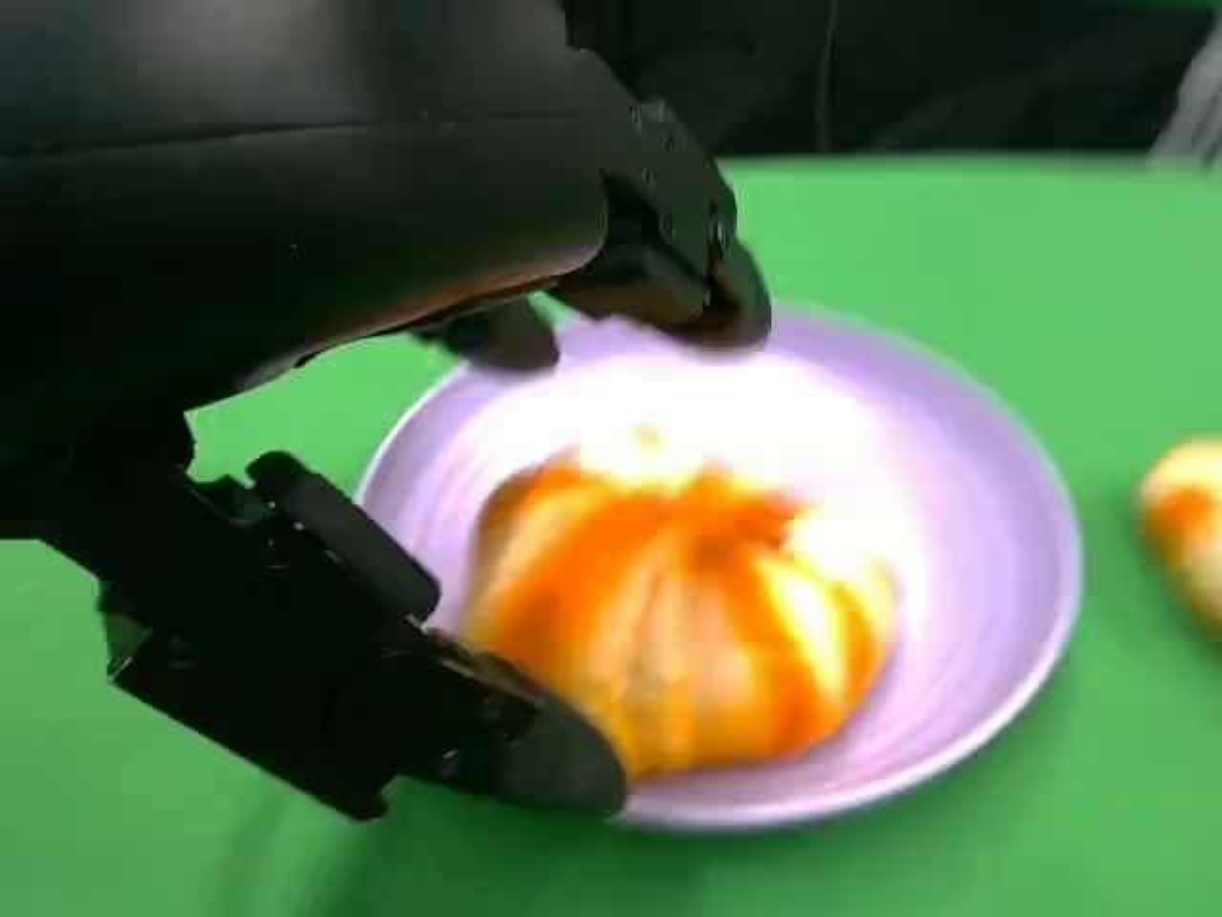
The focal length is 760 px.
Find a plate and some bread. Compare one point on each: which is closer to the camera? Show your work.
Plate: at (995, 554), depth ≈ 21.4 cm
Bread: at (667, 612), depth ≈ 16.0 cm
Depths: 16.0 < 21.4
Closer: bread
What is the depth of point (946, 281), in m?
0.361
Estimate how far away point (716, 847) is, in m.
0.166
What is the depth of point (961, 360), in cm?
31.0
